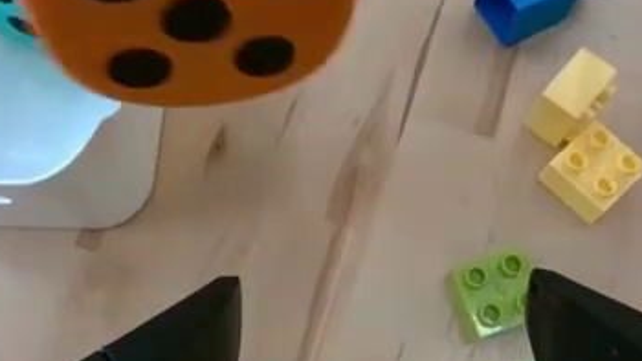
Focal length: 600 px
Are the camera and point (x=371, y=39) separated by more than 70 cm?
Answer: no
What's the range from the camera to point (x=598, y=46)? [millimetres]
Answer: 301
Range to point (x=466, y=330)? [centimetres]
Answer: 25.3
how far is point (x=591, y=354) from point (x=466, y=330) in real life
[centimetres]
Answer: 17.6
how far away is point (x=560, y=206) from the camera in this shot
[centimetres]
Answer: 27.3
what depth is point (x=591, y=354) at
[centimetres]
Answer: 8.3
